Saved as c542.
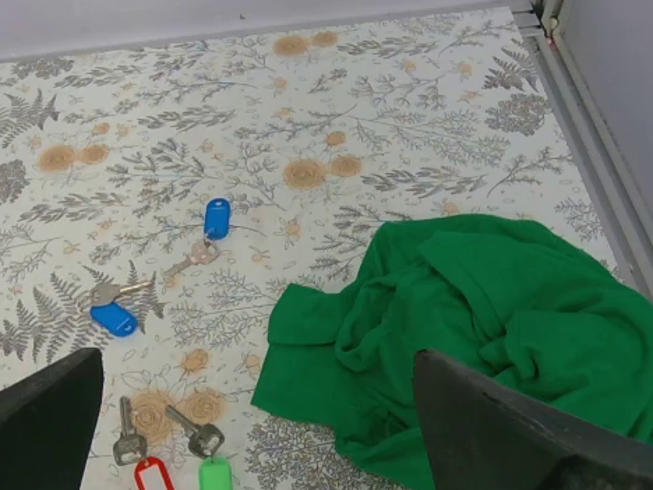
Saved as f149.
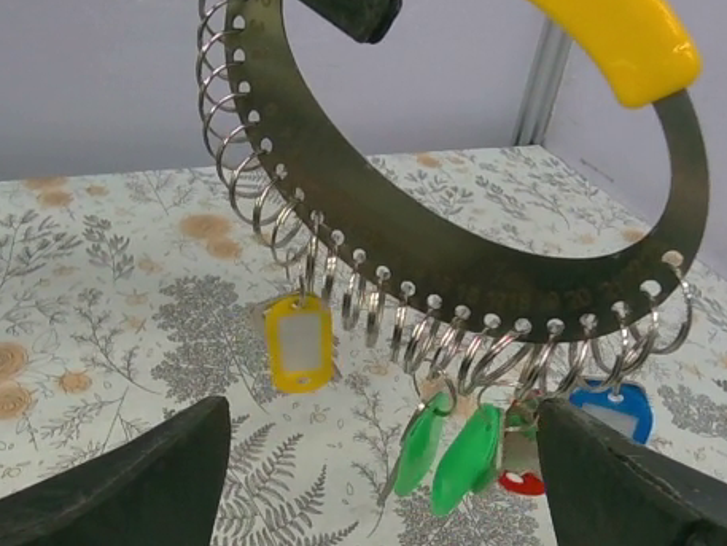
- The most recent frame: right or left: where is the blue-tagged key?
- right
